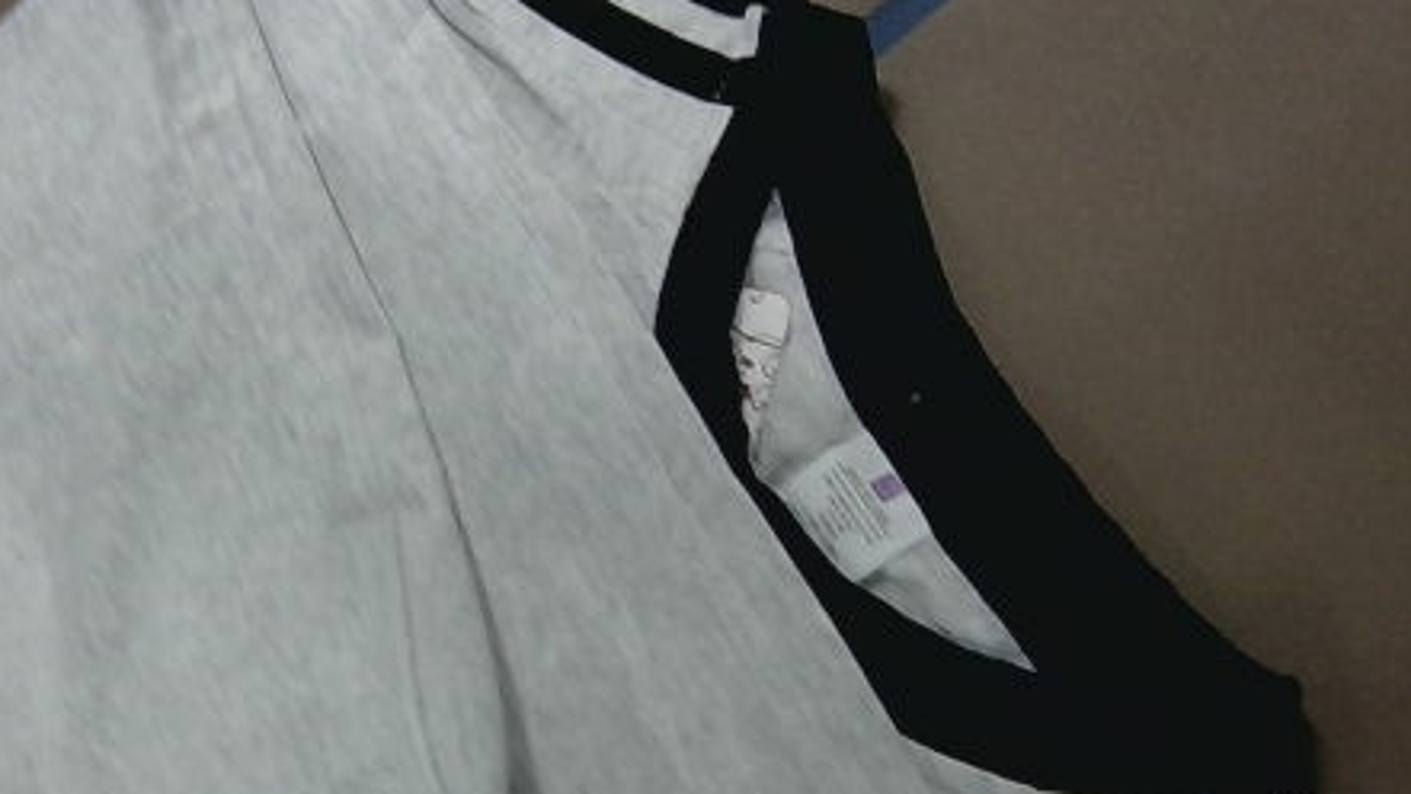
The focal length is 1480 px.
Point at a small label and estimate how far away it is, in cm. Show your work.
Position in the image: (852, 507)
Endpoints: (819, 456), (890, 559)
Apparent size = √((890 - 819)² + (559 - 456)²) = 125 px
True size ≈ 2.6 cm
Depth = focal length · true size / apparent size = 1480 · 2.6 / 125 = 30.8 cm
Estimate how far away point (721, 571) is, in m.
0.312
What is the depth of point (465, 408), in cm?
35.5
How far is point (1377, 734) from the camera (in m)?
0.254
